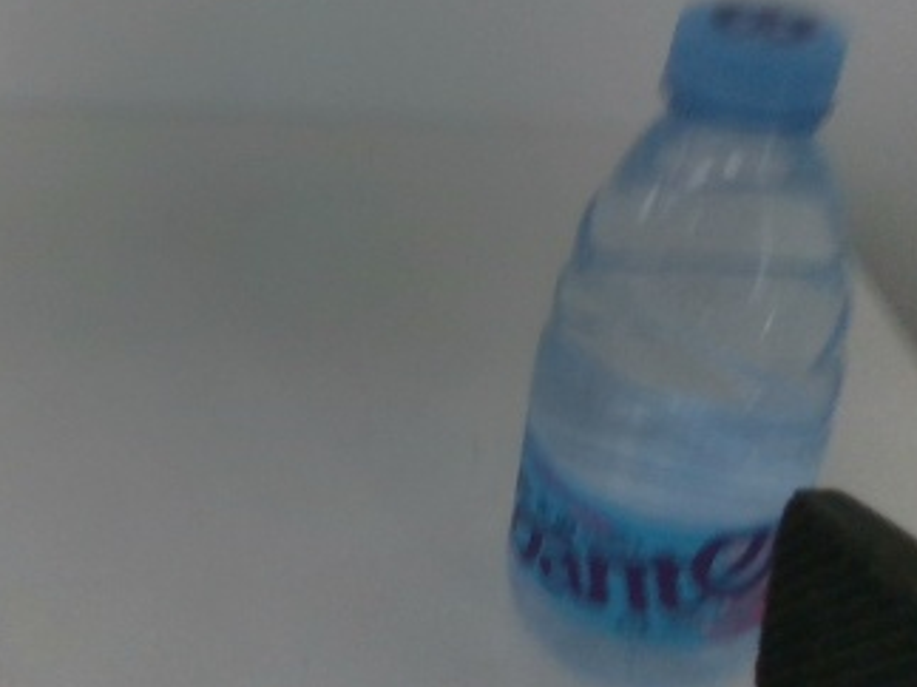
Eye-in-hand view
Prompt: Would moving the gripper 5 cm in its pointing direction leave it still before the blue cap at pixel (756, 49)? Format: JSON
Response: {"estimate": true}

Prompt: Relative to the gripper's current aim, how far over and up or down is the blue cap at pixel (756, 49), in cm? Format: JSON Count right and up as positive.
Response: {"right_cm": 7.4, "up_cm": 2.4}

Prompt: In the approach direction, what's the distance between the fingertips and the bottle at pixel (688, 361), in cm? Format: JSON
Response: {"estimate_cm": 13.5}

Prompt: Find the left/right offset of the bottle at pixel (688, 361) relative to the tips of the gripper. In cm, please. Format: JSON Positive means right.
Response: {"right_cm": 7.0}

